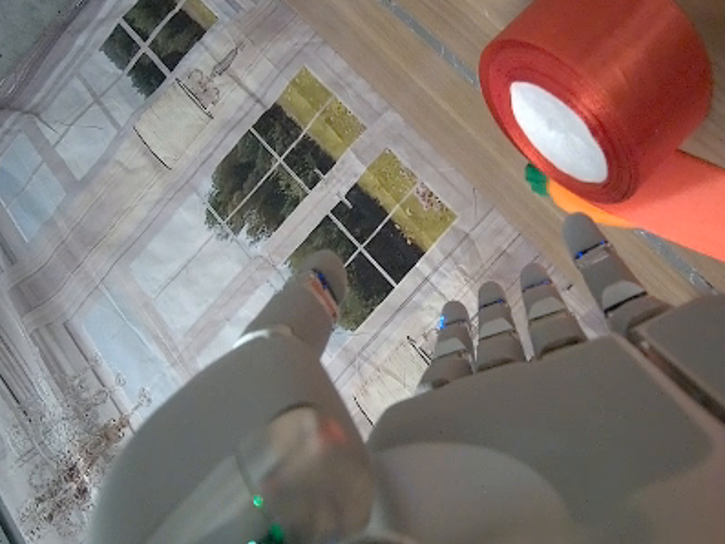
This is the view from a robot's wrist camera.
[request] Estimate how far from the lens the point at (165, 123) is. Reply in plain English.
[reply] Along the camera's viewing axis, the point at (165, 123) is 73 cm out.
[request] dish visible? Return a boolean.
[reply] false
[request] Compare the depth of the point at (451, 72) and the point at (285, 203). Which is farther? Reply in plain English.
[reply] In terms of distance to the camera, between the point at (451, 72) and the point at (285, 203) the larger belongs to the point at (285, 203).
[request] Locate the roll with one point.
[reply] (598, 86)
